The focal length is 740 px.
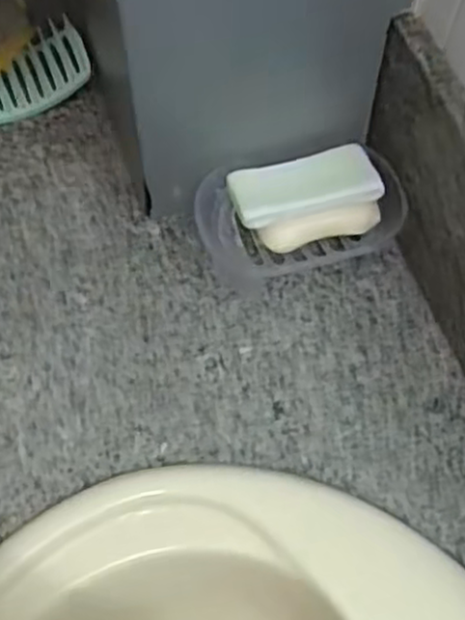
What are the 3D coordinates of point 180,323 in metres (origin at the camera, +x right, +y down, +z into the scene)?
(-0.039, 0.010, 0.564)

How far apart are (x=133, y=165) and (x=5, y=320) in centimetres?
17.6

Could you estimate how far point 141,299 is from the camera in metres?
0.573

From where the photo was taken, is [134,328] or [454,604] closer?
[454,604]

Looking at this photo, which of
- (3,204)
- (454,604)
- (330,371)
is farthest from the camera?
(3,204)

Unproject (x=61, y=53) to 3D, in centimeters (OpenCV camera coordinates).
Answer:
(-15.1, -22.5, 66.3)

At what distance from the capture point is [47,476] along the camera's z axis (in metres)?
0.499

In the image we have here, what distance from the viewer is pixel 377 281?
1.934 feet

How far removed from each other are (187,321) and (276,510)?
0.159m

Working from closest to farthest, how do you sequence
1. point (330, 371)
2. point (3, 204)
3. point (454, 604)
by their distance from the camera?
1. point (454, 604)
2. point (330, 371)
3. point (3, 204)

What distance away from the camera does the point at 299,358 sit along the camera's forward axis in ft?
1.812

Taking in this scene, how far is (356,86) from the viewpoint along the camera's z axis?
28.60 inches

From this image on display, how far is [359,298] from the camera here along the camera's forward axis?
58.1 cm

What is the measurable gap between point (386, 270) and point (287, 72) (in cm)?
23.2

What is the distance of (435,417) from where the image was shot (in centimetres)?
53.4

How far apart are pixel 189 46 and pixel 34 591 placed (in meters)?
0.460

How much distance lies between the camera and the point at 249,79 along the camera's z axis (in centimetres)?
71.4

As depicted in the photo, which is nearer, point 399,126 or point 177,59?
point 399,126

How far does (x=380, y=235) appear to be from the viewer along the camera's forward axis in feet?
1.853

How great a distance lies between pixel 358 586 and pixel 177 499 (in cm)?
13.0

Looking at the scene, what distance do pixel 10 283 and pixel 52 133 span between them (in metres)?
0.151

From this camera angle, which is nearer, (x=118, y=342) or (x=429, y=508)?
(x=429, y=508)

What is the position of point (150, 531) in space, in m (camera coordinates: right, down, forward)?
(-0.054, 0.146, 0.478)
